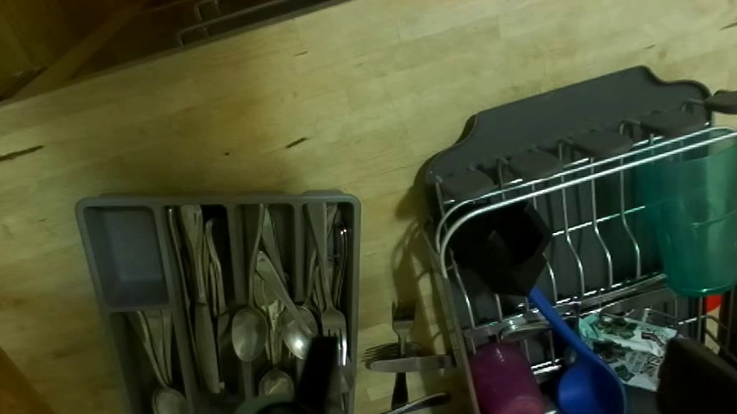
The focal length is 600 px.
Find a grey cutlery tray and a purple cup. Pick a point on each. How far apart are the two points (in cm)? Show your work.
Grey cutlery tray: at (123, 252), depth ≈ 59.9 cm
Purple cup: at (507, 396), depth ≈ 63.0 cm
Gap across the image ≈ 42.0 cm
Depth gap = 63.0 − 59.9 = 3.1 cm
Straight-line distance = √(gap across the image² + depth gap²) = √(42.0² + 3.1²) = 42.1 cm
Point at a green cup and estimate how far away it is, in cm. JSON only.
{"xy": [701, 217], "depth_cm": 52.9}
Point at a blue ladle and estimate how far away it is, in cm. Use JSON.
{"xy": [591, 396], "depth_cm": 68.1}
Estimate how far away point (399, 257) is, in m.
0.66
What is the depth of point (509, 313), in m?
0.68
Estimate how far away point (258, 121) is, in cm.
55.7
